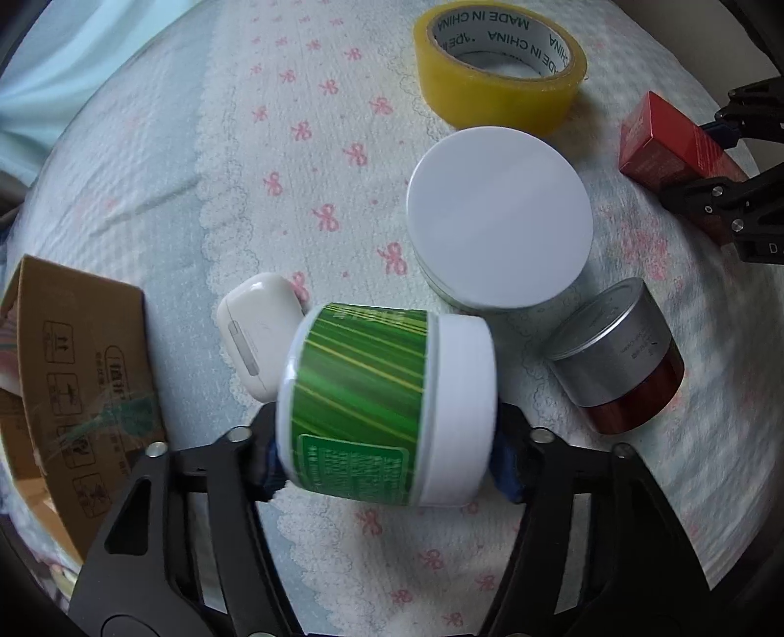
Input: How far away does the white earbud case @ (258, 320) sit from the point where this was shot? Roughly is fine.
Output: Close to 12 cm.
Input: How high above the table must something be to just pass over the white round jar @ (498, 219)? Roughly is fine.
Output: Its top is 4 cm up.
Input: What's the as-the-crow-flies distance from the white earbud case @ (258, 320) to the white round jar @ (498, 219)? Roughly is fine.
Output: Approximately 11 cm.
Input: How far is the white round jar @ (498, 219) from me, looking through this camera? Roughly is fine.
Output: The depth is 9 cm.
